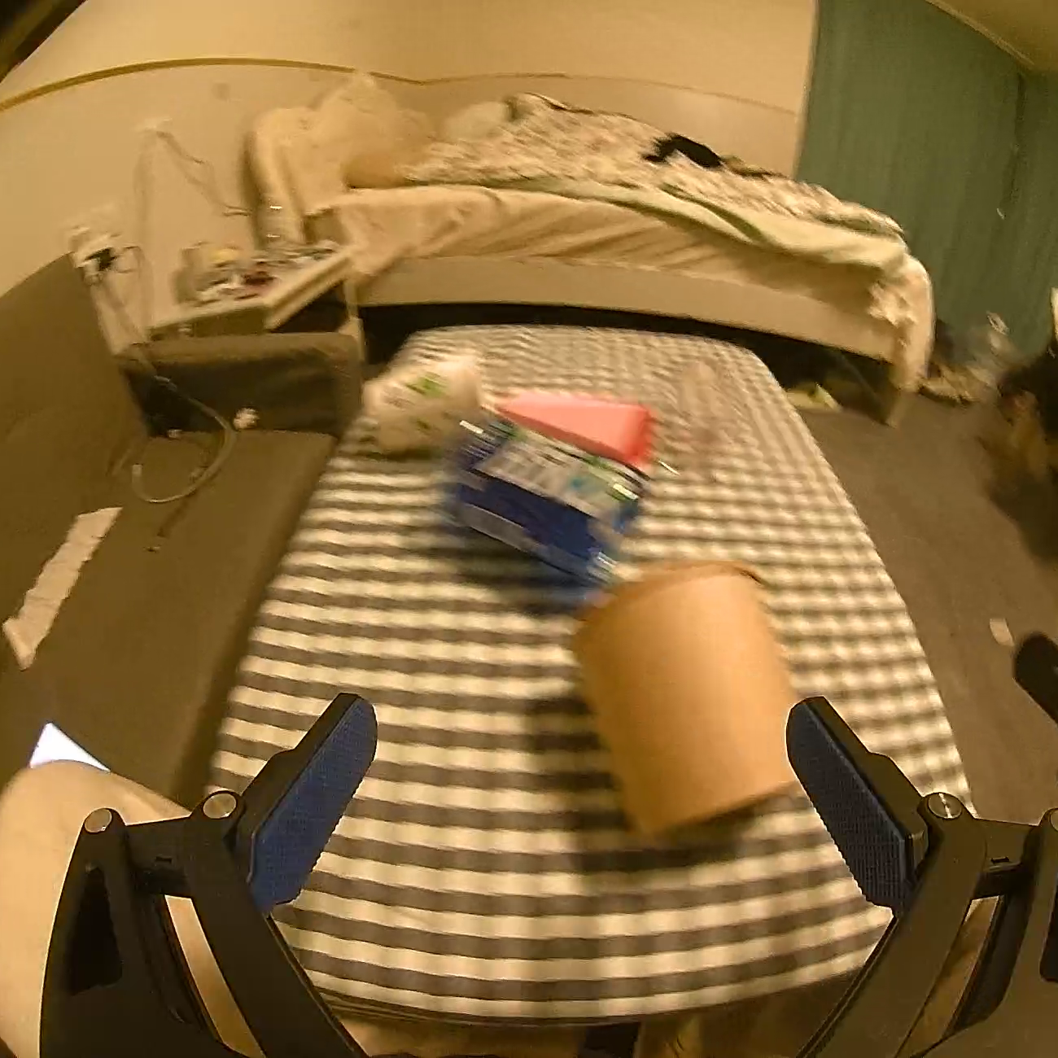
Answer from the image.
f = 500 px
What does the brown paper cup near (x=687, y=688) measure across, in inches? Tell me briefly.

Just about 2.8 inches.

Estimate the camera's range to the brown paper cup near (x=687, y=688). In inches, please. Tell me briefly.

Somewhere near 6.2 inches.

